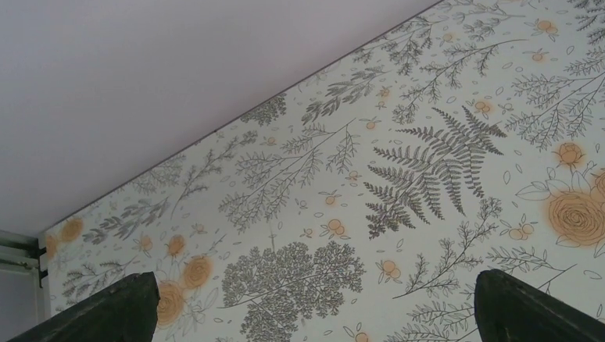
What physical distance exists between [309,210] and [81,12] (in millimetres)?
242

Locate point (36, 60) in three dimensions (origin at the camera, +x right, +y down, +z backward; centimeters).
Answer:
(-20.7, -8.6, -26.2)

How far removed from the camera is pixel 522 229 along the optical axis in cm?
26.9

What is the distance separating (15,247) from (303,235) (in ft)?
1.157

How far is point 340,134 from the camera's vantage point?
0.348 meters

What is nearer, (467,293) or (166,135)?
(467,293)

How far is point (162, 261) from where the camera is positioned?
342 millimetres

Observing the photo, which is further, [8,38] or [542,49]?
[542,49]

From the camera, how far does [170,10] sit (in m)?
0.276

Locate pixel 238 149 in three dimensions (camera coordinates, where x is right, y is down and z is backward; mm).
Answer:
(-71, -24, -374)

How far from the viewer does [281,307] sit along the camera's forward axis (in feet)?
0.964

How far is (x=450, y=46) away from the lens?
357mm

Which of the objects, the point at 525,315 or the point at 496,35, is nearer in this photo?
the point at 525,315

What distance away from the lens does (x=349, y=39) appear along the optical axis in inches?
15.16

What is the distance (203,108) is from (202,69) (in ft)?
0.167

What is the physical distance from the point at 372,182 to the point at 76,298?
32.4 centimetres

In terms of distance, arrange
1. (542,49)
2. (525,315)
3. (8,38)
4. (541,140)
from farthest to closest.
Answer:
(542,49), (541,140), (8,38), (525,315)

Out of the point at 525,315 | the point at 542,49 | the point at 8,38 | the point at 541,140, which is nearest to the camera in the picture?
the point at 525,315

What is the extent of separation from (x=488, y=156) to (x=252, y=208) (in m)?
0.227

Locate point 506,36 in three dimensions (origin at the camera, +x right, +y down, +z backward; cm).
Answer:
(21.2, -14.0, -34.4)

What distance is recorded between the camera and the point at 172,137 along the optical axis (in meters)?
0.388

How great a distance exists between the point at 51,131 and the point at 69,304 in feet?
0.583

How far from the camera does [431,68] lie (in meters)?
0.352
